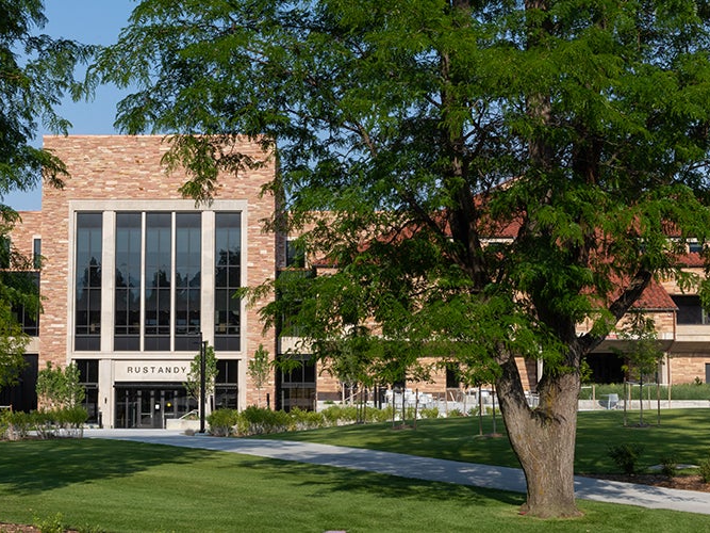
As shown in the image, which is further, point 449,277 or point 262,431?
point 262,431

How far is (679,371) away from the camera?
191 feet

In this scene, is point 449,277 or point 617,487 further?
point 617,487

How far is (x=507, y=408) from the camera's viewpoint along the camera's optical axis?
16.6 metres

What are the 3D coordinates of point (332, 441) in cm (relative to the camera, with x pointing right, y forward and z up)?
(-69, 3202, -536)

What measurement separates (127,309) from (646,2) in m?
45.1

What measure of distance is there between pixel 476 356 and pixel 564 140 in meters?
3.52

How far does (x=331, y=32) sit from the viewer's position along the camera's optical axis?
1700cm

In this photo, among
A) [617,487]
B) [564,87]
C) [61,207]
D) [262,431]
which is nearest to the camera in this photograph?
[564,87]

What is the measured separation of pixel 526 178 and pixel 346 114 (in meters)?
2.78

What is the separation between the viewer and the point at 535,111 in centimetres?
1564

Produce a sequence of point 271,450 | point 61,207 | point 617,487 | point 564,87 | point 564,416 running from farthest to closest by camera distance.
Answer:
point 61,207 → point 271,450 → point 617,487 → point 564,416 → point 564,87

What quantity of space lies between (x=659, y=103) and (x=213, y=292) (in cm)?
4503

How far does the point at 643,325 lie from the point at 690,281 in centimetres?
464

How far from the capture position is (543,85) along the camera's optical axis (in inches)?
539

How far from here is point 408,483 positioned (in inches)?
824

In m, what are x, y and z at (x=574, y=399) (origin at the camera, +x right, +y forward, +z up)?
(3.48, 16.69, -2.10)

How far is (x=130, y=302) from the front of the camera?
188ft

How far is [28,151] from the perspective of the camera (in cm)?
1738

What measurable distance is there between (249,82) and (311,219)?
7.63ft

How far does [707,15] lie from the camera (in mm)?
15687

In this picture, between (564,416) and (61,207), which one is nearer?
(564,416)

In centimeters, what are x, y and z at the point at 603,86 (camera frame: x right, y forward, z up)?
(328, 1391, 237)
